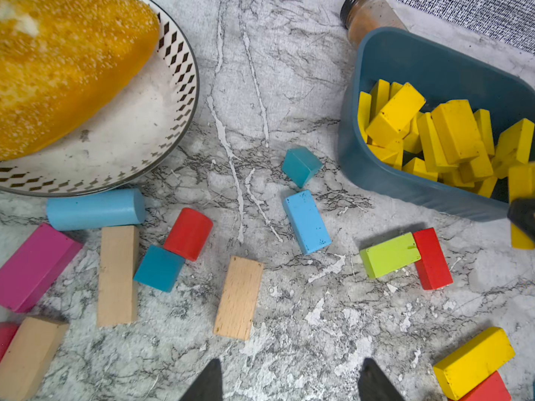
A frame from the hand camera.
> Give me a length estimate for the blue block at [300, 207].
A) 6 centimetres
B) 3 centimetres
A)
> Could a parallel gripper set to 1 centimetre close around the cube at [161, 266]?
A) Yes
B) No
B)
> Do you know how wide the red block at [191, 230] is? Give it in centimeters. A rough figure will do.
3 centimetres
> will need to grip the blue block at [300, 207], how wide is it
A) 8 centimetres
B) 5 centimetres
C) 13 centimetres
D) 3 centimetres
D)
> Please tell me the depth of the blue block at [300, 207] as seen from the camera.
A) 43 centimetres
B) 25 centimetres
B)
